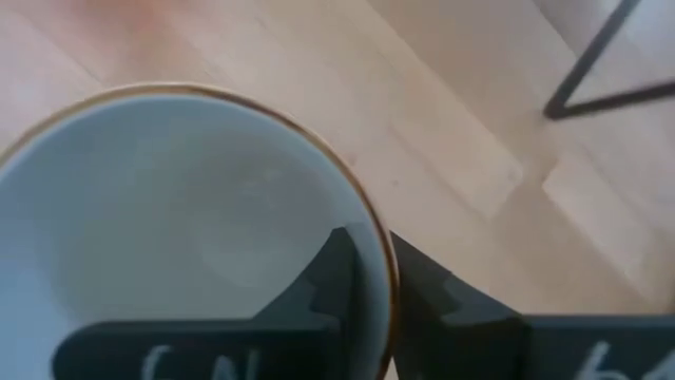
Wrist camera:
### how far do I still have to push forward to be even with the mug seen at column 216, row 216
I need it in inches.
0.6 inches

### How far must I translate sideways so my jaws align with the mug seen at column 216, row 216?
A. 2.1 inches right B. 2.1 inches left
B

